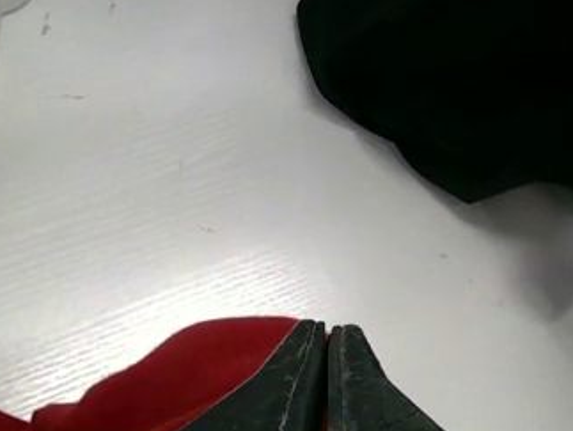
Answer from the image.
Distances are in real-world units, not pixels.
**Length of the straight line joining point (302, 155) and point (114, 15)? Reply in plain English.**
Going straight from point (302, 155) to point (114, 15) covers 144mm.

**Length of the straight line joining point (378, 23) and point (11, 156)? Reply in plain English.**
Going straight from point (378, 23) to point (11, 156) covers 219mm.

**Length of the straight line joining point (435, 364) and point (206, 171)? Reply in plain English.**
Going straight from point (435, 364) to point (206, 171) covers 167mm.

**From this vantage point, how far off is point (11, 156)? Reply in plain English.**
The distance between the lens and point (11, 156) is 371mm.

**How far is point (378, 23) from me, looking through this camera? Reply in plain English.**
Looking through the camera, point (378, 23) is about 421mm away.

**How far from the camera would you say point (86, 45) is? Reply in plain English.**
The distance from the camera to point (86, 45) is 424mm.

